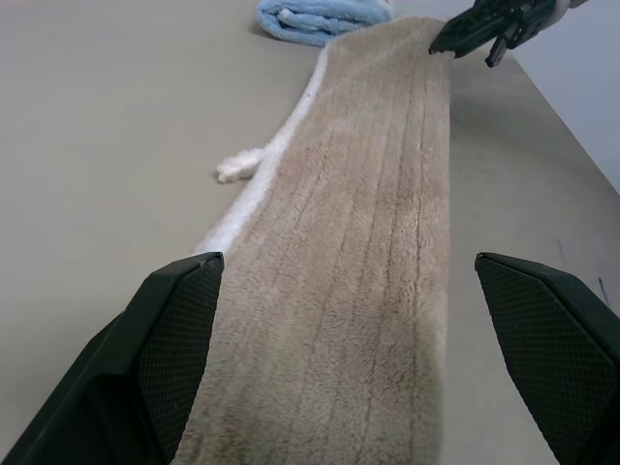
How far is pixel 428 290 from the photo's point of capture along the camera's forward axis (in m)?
0.134

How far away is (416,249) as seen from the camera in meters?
0.156

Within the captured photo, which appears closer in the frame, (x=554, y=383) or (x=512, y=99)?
(x=554, y=383)

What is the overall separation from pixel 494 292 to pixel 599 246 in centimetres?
17.9

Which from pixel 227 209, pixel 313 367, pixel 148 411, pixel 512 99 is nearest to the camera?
pixel 148 411

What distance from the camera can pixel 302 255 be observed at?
14.7 centimetres

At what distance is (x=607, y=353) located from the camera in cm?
5.9

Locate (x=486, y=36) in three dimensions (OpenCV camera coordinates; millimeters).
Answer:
(149, -168, 315)

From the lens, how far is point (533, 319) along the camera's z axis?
0.254ft

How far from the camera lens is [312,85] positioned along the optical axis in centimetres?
29.9

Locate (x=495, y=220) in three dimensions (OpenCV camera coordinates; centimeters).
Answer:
(11.1, -0.9, 22.6)

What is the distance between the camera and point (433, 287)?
0.136m

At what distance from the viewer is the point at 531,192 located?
25.9cm

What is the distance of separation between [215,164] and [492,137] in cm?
22.7

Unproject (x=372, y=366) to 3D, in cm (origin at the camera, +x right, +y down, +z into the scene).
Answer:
(1.8, 3.8, 11.0)

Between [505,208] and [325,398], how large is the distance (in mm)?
191

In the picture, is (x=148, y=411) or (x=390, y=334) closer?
(x=148, y=411)

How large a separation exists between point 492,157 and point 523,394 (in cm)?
24.1

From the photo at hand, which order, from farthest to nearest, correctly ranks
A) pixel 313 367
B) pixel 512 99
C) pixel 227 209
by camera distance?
pixel 512 99 > pixel 227 209 > pixel 313 367

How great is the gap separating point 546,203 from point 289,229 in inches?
7.47

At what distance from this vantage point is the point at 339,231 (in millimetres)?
162
